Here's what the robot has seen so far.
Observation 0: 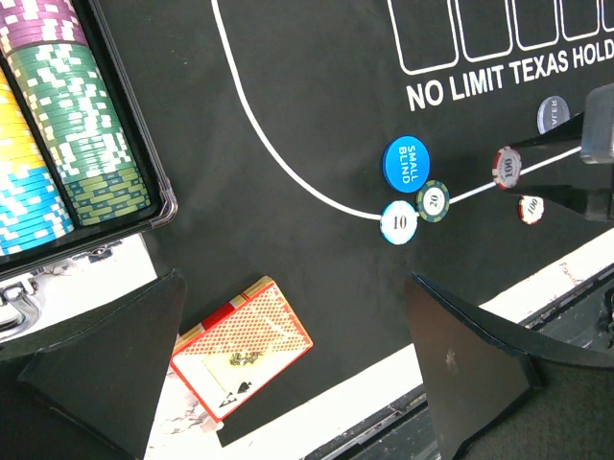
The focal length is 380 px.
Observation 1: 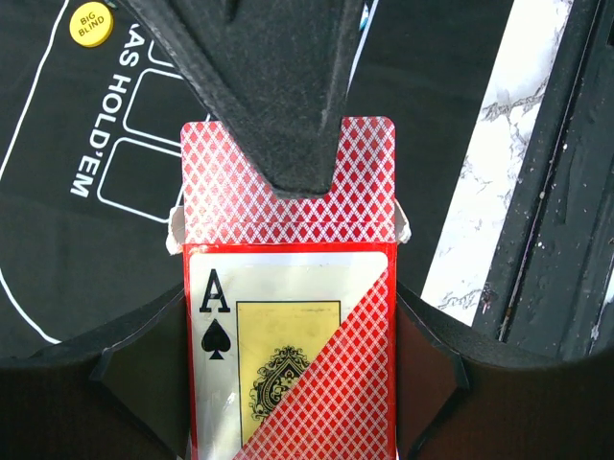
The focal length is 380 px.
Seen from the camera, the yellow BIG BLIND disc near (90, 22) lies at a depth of 41.2 cm.
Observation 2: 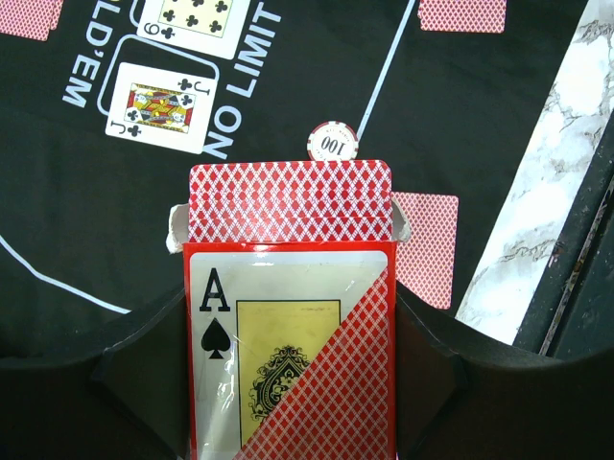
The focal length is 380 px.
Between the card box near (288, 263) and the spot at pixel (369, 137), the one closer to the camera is the card box near (288, 263).
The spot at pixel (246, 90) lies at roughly 30.5 cm from the camera.
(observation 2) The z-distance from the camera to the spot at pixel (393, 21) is 29.3 cm.
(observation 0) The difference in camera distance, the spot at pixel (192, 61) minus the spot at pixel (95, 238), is 4.6 cm.
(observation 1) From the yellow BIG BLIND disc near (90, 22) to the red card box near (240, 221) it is 43.9 cm.
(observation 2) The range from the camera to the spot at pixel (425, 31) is 29.1 cm.
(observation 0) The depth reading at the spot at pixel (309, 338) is 29.6 cm.
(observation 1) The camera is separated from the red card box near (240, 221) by 11.2 cm.
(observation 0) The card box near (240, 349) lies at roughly 27.2 cm from the camera.
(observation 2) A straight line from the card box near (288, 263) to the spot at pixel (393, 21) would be 26.3 cm long.
